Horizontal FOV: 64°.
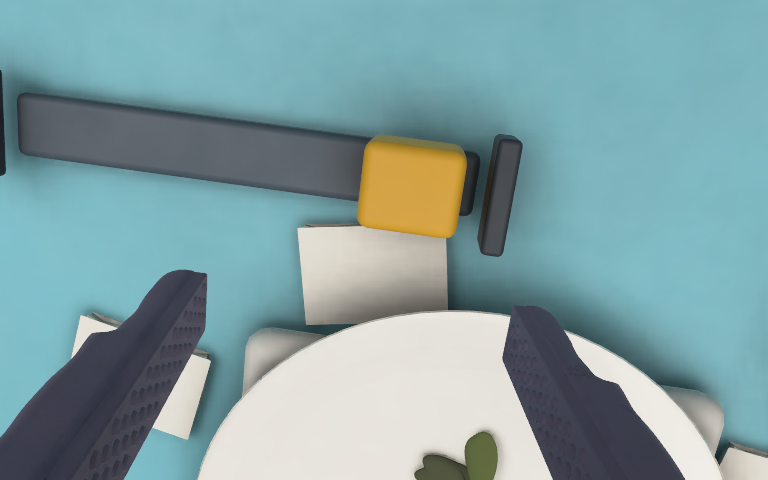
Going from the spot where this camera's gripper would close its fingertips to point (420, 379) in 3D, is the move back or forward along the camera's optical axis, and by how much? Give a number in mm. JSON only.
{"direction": "forward", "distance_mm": 176}

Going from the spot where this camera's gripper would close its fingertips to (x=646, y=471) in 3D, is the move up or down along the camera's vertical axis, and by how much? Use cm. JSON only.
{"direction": "down", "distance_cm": 1.8}

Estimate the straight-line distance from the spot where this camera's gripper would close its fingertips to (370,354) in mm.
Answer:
174

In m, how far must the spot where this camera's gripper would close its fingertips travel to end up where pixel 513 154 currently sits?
0.162

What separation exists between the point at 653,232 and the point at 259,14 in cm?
24.7

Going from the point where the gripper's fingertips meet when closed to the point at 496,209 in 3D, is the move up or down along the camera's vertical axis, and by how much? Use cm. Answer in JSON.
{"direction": "up", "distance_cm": 3.6}

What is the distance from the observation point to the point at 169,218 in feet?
1.200

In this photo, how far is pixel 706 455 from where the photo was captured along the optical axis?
336 mm

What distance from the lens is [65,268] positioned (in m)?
0.380

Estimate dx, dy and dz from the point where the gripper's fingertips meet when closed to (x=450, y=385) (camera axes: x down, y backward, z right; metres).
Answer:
(0.060, -0.176, 0.044)

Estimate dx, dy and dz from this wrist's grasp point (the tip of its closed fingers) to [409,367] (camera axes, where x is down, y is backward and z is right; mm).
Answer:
(49, -174, 21)

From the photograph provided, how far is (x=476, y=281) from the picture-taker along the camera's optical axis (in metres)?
0.361

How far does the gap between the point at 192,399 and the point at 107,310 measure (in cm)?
7.7

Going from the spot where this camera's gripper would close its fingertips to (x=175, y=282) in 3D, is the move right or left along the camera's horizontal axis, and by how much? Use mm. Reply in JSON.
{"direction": "left", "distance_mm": 44}

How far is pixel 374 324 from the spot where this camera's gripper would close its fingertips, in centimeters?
16.6

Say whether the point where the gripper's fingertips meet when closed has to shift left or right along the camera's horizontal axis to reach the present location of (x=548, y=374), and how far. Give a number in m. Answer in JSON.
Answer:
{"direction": "right", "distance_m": 0.042}

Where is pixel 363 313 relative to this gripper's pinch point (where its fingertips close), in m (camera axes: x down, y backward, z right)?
(0.022, -0.196, -0.005)

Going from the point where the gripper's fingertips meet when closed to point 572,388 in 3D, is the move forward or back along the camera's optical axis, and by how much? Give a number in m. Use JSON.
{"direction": "back", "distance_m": 0.039}

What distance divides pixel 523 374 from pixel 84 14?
31.6cm

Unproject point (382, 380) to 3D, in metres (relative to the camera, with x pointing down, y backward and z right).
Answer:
(0.078, -0.345, -0.001)
